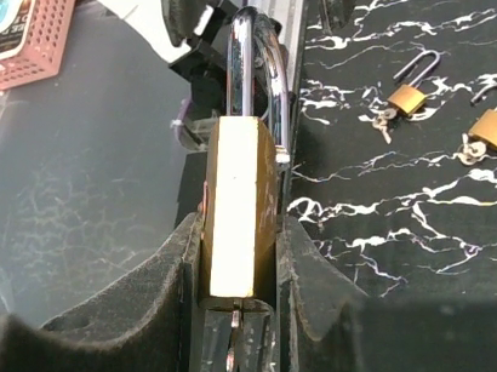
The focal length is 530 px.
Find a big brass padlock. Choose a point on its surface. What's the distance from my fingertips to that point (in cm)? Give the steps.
Where the fingertips would meet: at (242, 227), depth: about 14.9 cm
Big brass padlock: at (238, 233), depth: about 11.4 cm
Forward = object depth - fingertip depth = 11.4 - 14.9 = -3.5 cm
Right of the fingertips: about 0.1 cm
Down from the fingertips: about -0.3 cm
Total distance = sqrt(forward^2 + right^2 + down^2) = sqrt((-3.5)^2 + 0.1^2 + (-0.3)^2) = 3.5 cm
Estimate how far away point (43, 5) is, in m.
0.819
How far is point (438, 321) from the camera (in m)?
0.033
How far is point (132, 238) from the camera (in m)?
0.593
